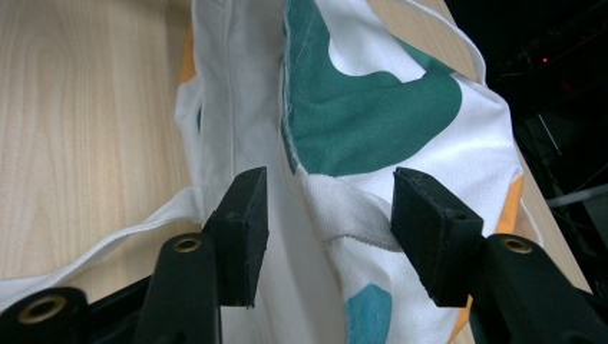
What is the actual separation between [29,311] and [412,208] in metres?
0.087

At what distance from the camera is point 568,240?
1.627 m

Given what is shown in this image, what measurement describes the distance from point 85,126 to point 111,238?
8.2 cm

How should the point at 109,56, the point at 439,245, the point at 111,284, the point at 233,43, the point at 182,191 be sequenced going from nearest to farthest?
1. the point at 439,245
2. the point at 111,284
3. the point at 182,191
4. the point at 109,56
5. the point at 233,43

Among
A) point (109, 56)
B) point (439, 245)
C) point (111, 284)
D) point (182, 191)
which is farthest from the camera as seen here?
point (109, 56)

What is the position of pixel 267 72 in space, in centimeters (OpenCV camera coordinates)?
(-2.9, -8.4, 26.0)

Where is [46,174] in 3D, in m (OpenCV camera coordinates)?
(-0.143, 0.001, 0.172)

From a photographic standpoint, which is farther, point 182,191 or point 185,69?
point 185,69

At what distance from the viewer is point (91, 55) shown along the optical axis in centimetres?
21.0

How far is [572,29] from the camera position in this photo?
153.0 cm

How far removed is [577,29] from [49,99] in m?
2.107

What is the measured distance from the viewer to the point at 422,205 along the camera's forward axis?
0.273 feet

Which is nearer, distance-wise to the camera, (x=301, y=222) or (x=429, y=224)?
(x=429, y=224)

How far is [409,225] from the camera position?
0.091m

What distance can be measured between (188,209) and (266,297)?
2.93 inches

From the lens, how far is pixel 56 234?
0.164 m

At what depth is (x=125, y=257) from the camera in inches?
6.86

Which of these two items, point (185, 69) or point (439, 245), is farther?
point (185, 69)

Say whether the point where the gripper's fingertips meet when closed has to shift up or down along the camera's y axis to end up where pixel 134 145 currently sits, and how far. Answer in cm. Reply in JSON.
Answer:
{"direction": "up", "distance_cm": 2.6}

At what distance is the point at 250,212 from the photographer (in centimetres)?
7.8

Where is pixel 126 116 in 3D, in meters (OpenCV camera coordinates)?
(-0.116, -0.037, 0.205)

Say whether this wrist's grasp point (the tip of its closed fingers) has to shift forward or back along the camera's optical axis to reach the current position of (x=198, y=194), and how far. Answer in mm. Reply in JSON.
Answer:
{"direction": "forward", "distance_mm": 79}

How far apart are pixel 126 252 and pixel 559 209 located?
206.9 centimetres

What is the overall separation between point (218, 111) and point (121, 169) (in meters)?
0.072

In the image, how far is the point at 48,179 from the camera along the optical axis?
0.172 metres

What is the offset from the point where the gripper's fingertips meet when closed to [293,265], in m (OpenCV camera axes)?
(-0.015, 0.054, 0.095)

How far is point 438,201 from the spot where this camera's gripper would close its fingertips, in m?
0.042
